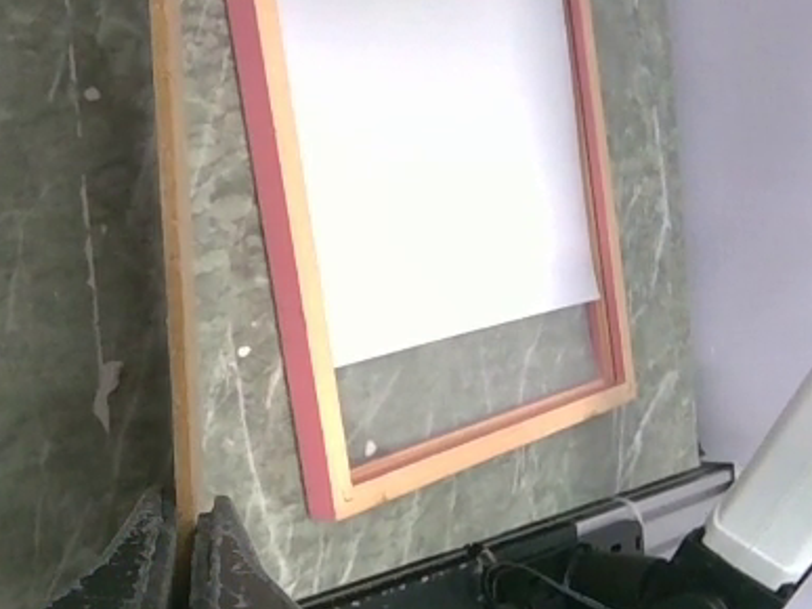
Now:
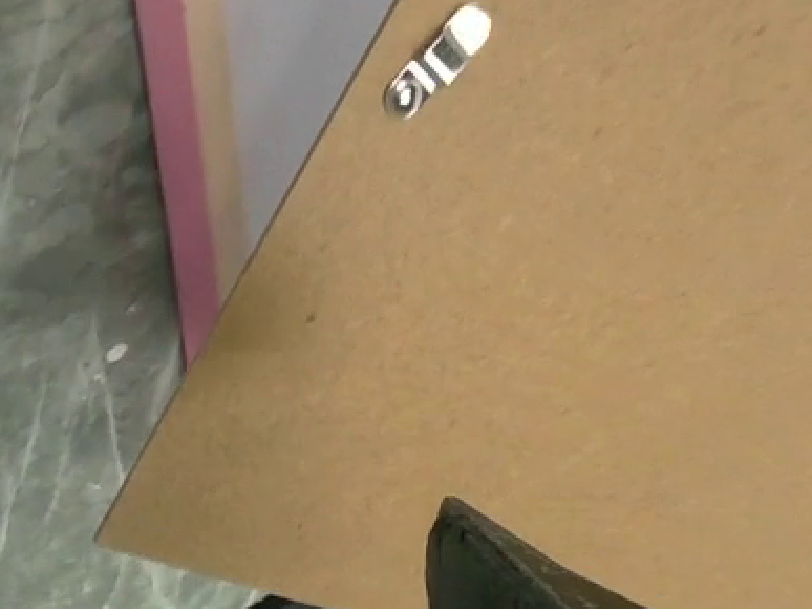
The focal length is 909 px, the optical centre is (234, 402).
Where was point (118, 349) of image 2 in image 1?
[245, 349]
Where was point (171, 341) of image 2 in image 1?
[278, 353]
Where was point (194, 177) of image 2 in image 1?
[290, 236]
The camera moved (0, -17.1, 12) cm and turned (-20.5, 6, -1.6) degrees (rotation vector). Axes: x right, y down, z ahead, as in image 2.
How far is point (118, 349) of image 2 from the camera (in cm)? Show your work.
Same point in image 1: (245, 349)
Lens distortion: small
With the camera's turn undone = (245, 349) rotated by (20.5, -6, 1.6) degrees = (152, -2)
Shift in y = -2 − 349 = -351 px
Pixels from centre = -2 − 402 = -404 px
Depth = (focal length × move down − pixels from centre × move ahead) / shift = (909 × (-17.1) − (-404) × 12) / (-351) = (-15543.9 − (-4848)) / (-351) = -10695.9 / (-351) = 30.5 cm
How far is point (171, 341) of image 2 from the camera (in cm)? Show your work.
Same point in image 1: (278, 353)
Lens distortion: small
With the camera's turn undone = (278, 353) rotated by (20.5, -6, 1.6) degrees = (188, 5)
Shift in y = 5 − 341 = -336 px
Pixels from centre = 5 − 402 = -397 px
Depth = (focal length × move down − pixels from centre × move ahead) / shift = (909 × (-17.1) − (-397) × 12) / (-336) = (-15543.9 − (-4764)) / (-336) = -10779.9 / (-336) = 32.1 cm
